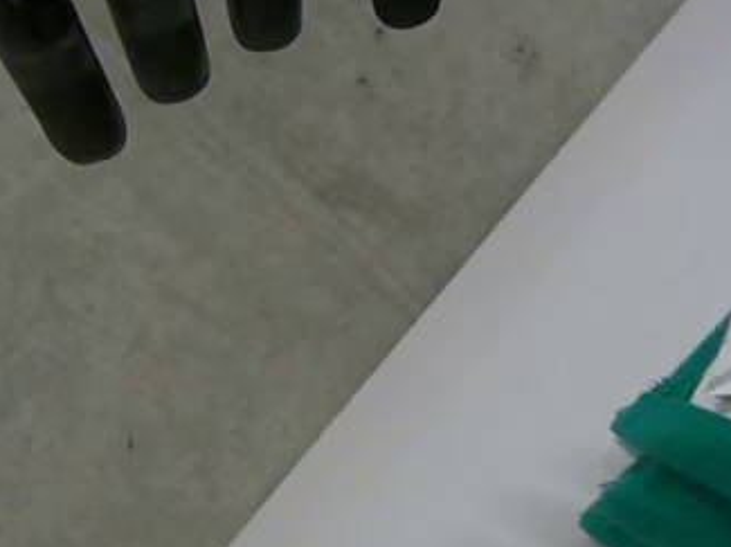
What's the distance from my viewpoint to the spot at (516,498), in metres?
0.34m from the camera.

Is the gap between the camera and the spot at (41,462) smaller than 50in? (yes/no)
Yes.

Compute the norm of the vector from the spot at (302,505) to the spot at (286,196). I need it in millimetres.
Best guess: 226mm.

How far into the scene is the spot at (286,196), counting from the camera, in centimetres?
The spot at (286,196) sits about 66cm away.

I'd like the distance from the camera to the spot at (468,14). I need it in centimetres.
Estimated at 70cm.

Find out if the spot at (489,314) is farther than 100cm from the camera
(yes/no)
No.

